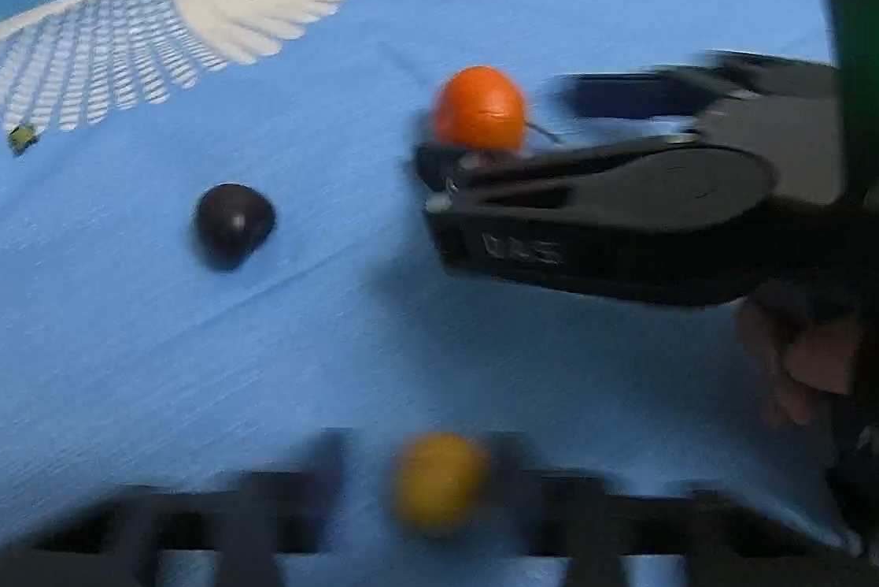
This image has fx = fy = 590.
Question: Not the length, the width: how wide is the dark fruit at pixel (233, 215)?
[A] 4.8 cm [B] 9.3 cm [C] 2.4 cm [D] 18.2 cm
Answer: [C]

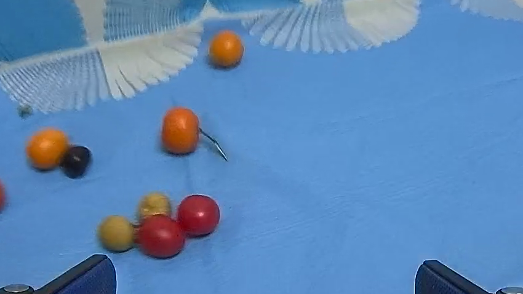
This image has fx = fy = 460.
Question: Not the length, the width: how wide is the red tomato at pixel (197, 215)?
[A] 4.7 cm [B] 3.0 cm [C] 2.0 cm [D] 1.3 cm
Answer: [B]

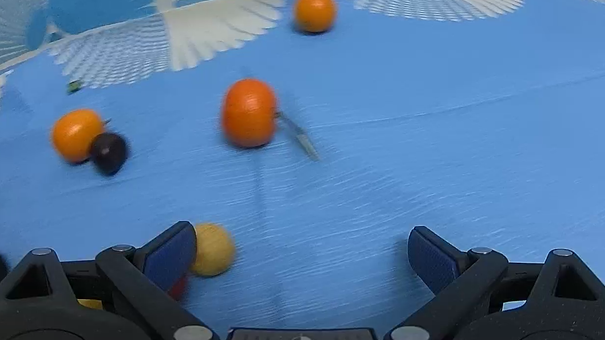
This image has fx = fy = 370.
Question: Not the length, the width: how wide is the orange at pixel (250, 101)?
[A] 3.1 cm [B] 12.8 cm [C] 6.3 cm
Answer: [A]

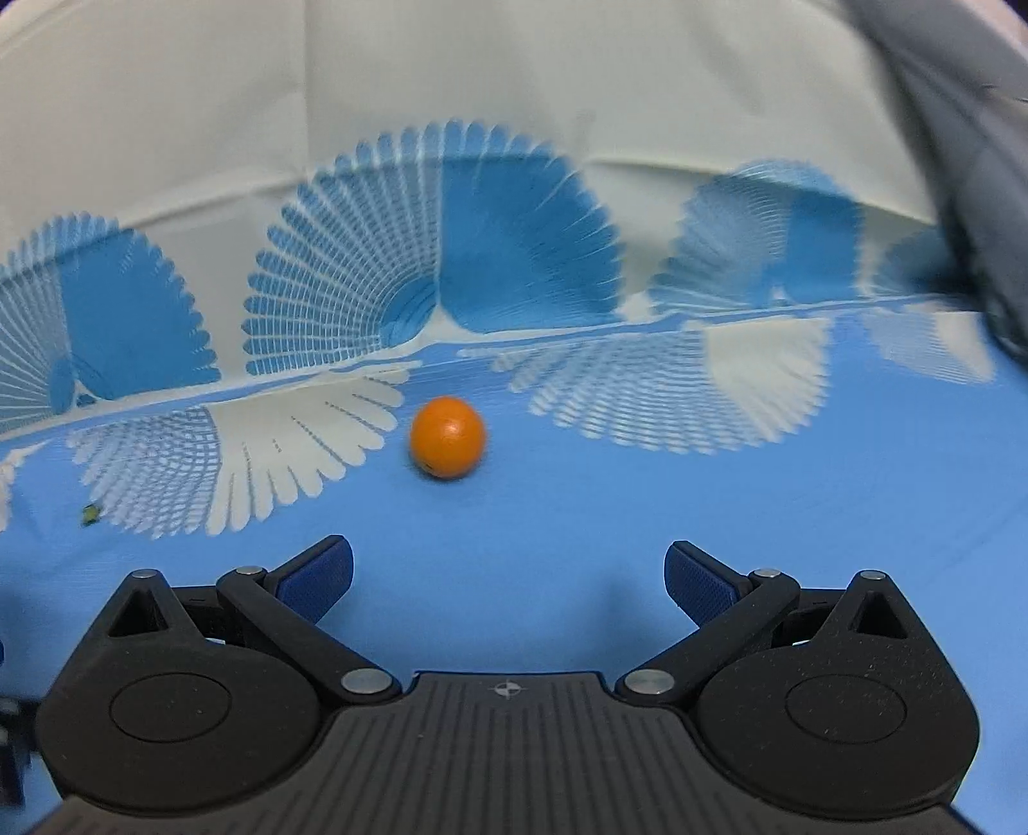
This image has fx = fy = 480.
Question: Not the length, the width: how wide is the large orange?
[A] 1.7 cm [B] 2.5 cm [C] 5.1 cm [D] 3.5 cm
Answer: [D]

